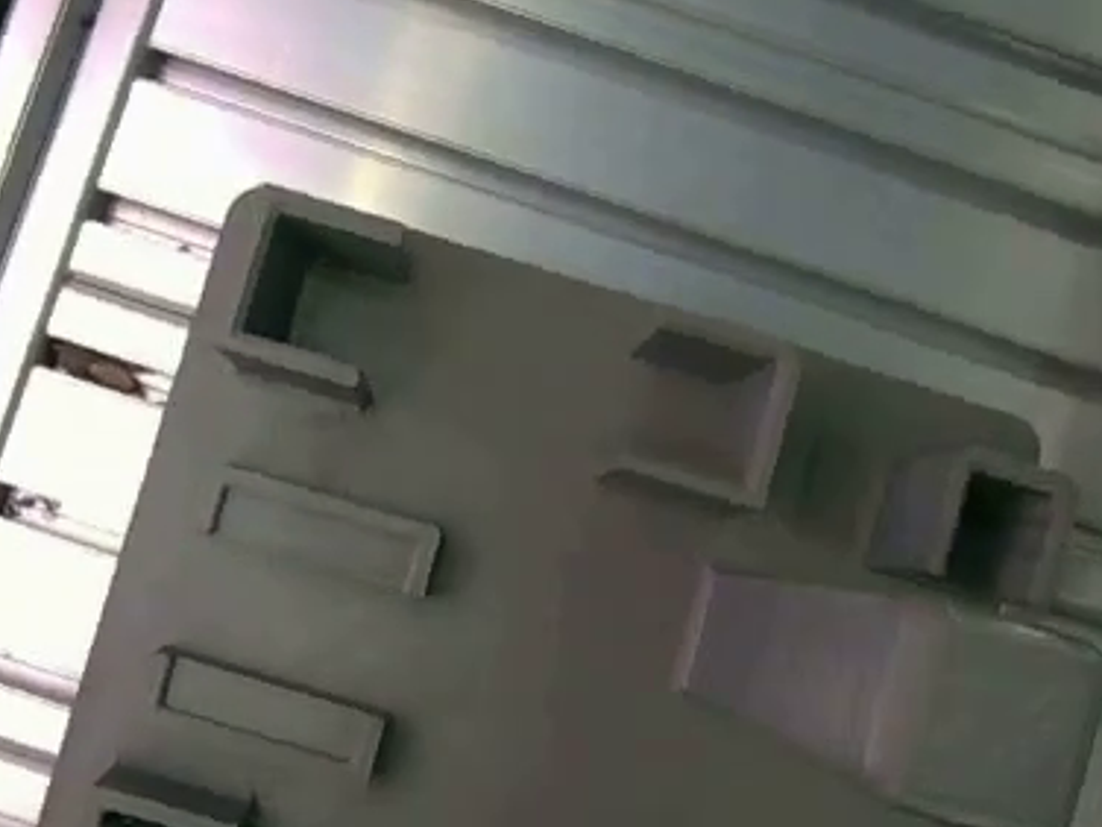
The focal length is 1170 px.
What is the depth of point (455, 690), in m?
0.289
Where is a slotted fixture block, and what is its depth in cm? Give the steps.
Location: (971, 517)
Endpoints: (882, 495), (1066, 546)
Span in pixels = √((1066 - 882)² + (546 - 495)²) = 191 px
True span ≈ 4.2 cm
Depth = focal length · true span / span in pixels = 1170 · 4.2 / 191 = 25.7 cm
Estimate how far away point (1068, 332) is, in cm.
30.5
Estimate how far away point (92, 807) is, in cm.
26.3
